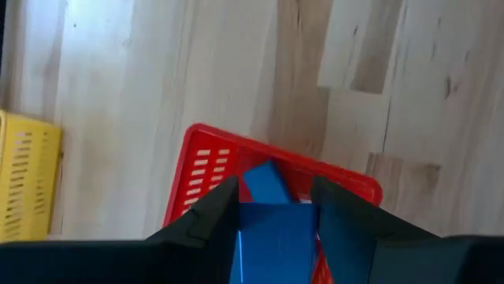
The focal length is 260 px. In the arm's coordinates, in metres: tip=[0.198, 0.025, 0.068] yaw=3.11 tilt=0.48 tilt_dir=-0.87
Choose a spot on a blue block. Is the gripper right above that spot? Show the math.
Blue block: pixel (276, 237)
Where the gripper would land: (277, 189)
Offset right in the picture ~ 0.003 m
Offset up in the picture ~ -0.014 m
Picture right, in the arm's axes = (cos(yaw), sin(yaw)) = (cos(3.11), sin(3.11)) = (-1.000, 0.032)
Picture up, in the arm's axes = (-sin(yaw), cos(yaw)) = (-0.032, -1.000)
Move = offset right * picture right + offset up * picture up = 0.003 * (-1.000, 0.032) + (-0.014) * (-0.032, -1.000) = (-0.003, 0.014) m
New position = tip + move = (0.198, 0.025) + (-0.003, 0.014) = (0.195, 0.039) m
Length of the move = sqrt((-0.003)**2 + 0.014**2) = 0.014 m
Lined up (within 0.02 m)? 0.014 < 0.02, so yes
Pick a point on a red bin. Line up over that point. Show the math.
Red bin: pixel (206, 161)
Where the gripper would land: (277, 189)
Offset right in the picture ~ -0.060 m
Offset up in the picture ~ 0.009 m
Picture right, in the arm's axes = (cos(yaw), sin(yaw)) = (cos(3.11), sin(3.11)) = (-1.000, 0.032)
Picture up, in the arm's axes = (-sin(yaw), cos(yaw)) = (-0.032, -1.000)
Move = offset right * picture right + offset up * picture up = -0.060 * (-1.000, 0.032) + 0.009 * (-0.032, -1.000) = (0.060, -0.011) m
New position = tip + move = (0.198, 0.025) + (0.060, -0.011) = (0.258, 0.014) m
Length of the move = sqrt(0.060**2 + (-0.011)**2) = 0.061 m
Lined up already (within 0.02 m)? 0.061 >= 0.02, so no
